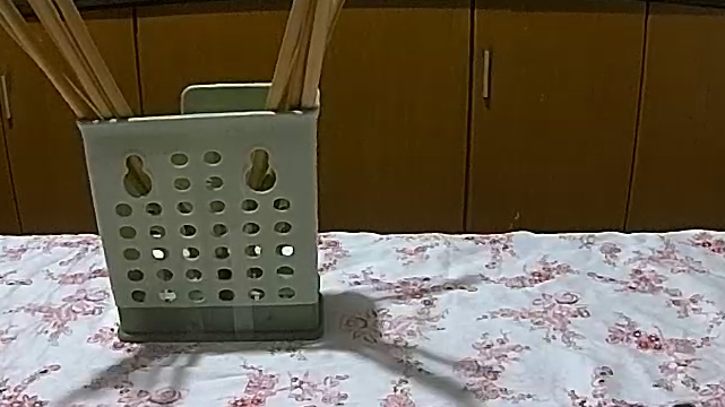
I need to know whether the perforated pale plastic holder at (208, 193) is narrow enough for fingers that open to 90 mm. Is it?
No.
Toward which side of the image, left or right, must the perforated pale plastic holder at (208, 193) move to be horizontally centred?
Right.
